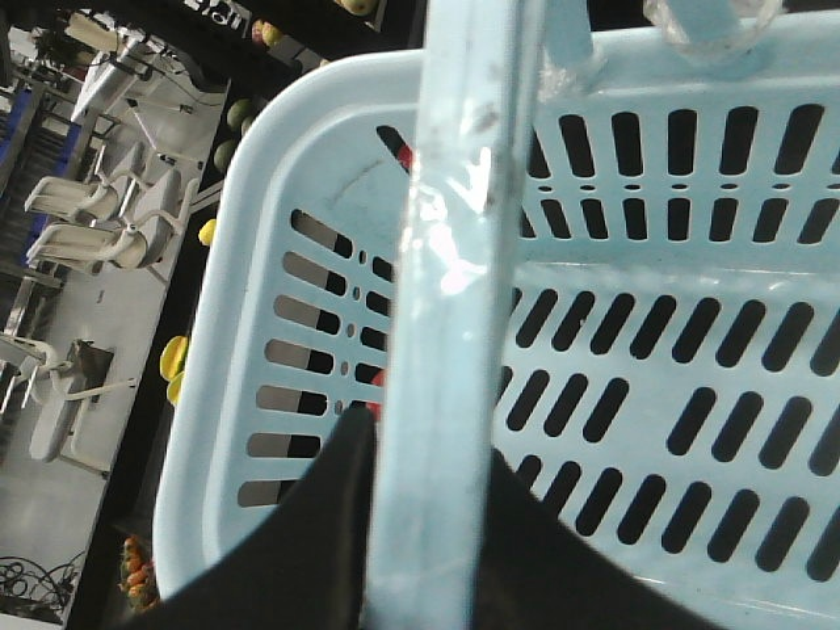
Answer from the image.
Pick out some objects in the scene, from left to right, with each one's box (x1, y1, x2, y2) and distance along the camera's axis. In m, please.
light blue plastic basket: [155, 12, 840, 630], 0.294 m
red fruit: [396, 144, 413, 171], 0.251 m

